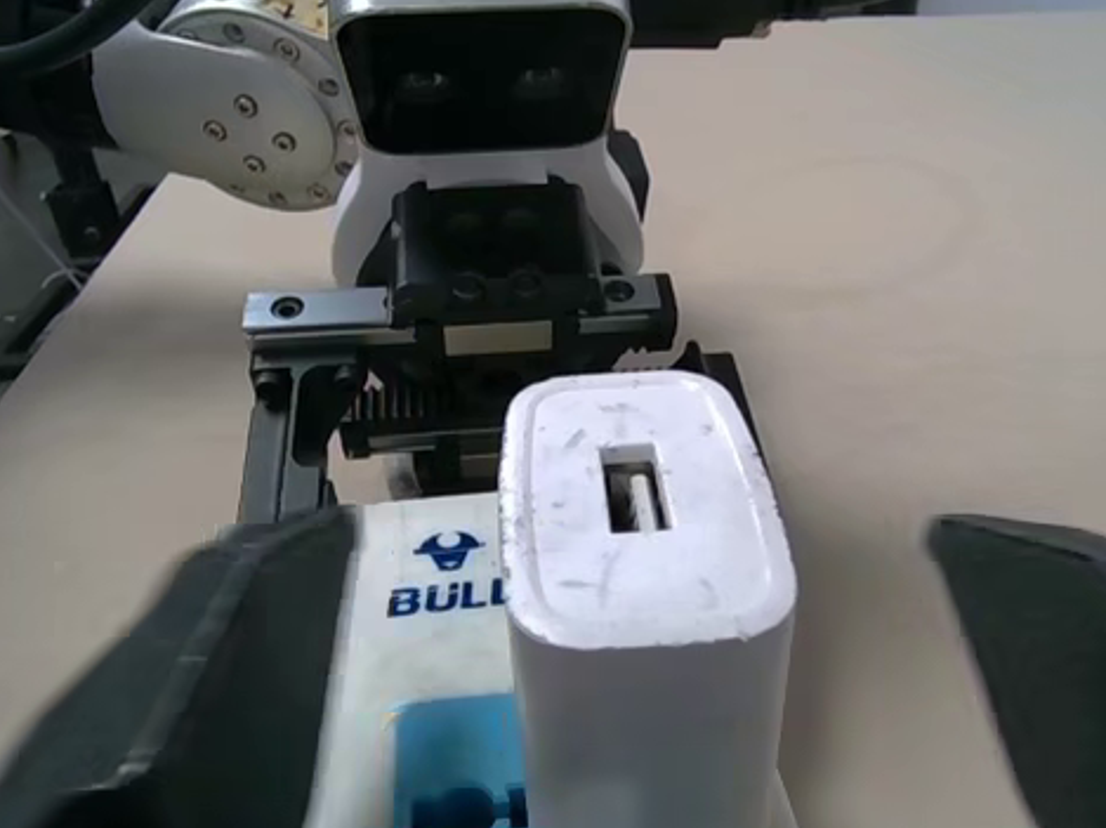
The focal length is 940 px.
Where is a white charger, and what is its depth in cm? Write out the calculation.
Location: (647, 560)
Edges: (516, 679), (788, 654)
Size in the image = sqrt((788 - 516)^2 + (679 - 654)^2) = 273 px
Actual size: about 2.6 cm
Distance from the camera = focal length * actual size / size in the image = 940 * 2.6 / 273 = 9.0 cm
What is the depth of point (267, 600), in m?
0.08
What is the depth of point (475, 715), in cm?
12.4
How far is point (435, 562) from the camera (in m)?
0.15
